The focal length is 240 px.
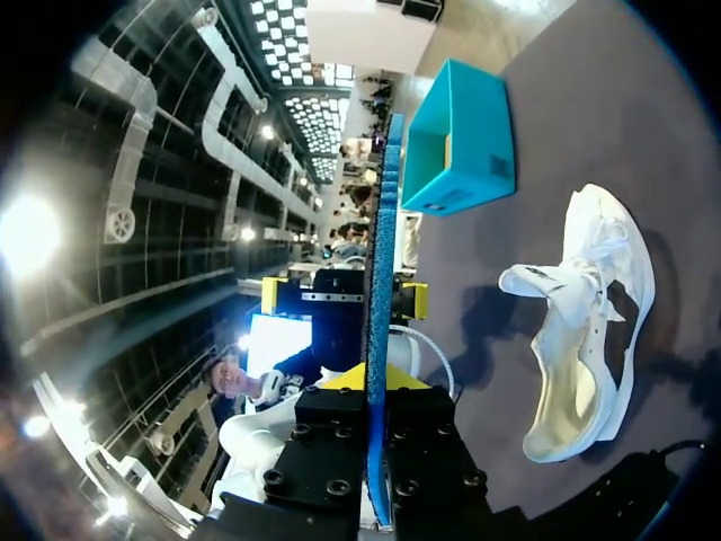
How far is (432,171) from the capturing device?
70.7 centimetres

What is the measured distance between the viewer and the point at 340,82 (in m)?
5.19

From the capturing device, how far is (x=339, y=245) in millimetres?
3567

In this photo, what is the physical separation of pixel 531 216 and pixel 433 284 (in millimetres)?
459

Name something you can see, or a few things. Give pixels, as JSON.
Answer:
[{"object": "insole", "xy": [377, 259]}, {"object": "shoe", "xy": [586, 327]}]

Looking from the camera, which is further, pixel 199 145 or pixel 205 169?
pixel 205 169

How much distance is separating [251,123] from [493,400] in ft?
25.71

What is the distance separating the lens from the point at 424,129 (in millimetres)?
654

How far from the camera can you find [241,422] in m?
0.41

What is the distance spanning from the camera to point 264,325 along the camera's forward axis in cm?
183.5

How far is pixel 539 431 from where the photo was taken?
149 millimetres

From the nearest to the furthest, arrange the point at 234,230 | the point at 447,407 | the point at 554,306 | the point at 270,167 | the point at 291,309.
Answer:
the point at 447,407
the point at 554,306
the point at 291,309
the point at 234,230
the point at 270,167

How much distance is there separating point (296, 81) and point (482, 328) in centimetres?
796.6

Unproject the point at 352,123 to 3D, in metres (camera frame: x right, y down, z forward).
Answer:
(-0.721, -4.590, 5.992)

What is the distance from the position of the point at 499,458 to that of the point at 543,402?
0.24 metres

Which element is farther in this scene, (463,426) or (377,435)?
(463,426)

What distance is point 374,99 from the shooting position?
215.46 inches

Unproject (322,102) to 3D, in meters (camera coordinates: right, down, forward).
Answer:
(-1.652, -5.417, 5.742)
